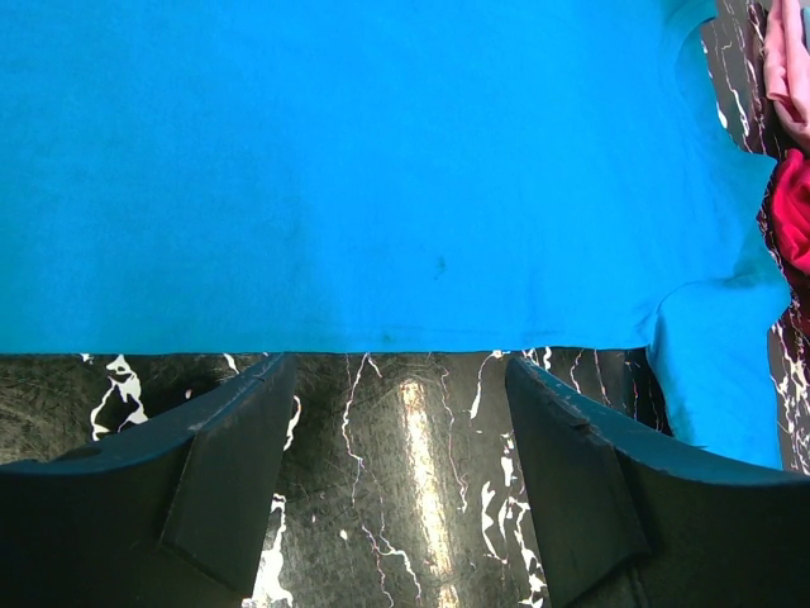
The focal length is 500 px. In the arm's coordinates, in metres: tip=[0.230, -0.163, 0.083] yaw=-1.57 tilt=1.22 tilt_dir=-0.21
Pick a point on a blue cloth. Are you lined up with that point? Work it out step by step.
Blue cloth: at (324, 176)
Where the gripper would land if lowered straight down: (314, 396)
Gap right in the picture ≈ -0.004 m
Gap up in the picture ≈ 0.102 m
Picture right, in the arm's axes = (cos(yaw), sin(yaw)) = (cos(-1.57), sin(-1.57)) = (0.001, -1.000)
Picture up, in the arm's axes = (-sin(yaw), cos(yaw)) = (1.000, 0.001)
Move = gap right × picture right + gap up × picture up = -0.004 × (0.001, -1.000) + 0.102 × (1.000, 0.001) = (0.102, 0.004) m
Goal = tip + move = (0.230, -0.163) + (0.102, 0.004) = (0.332, -0.159) m
Distance to move = √(0.102² + 0.004²) = 0.102 m
Lined up (within 0.02 m)? 0.102 ≥ 0.02, so no
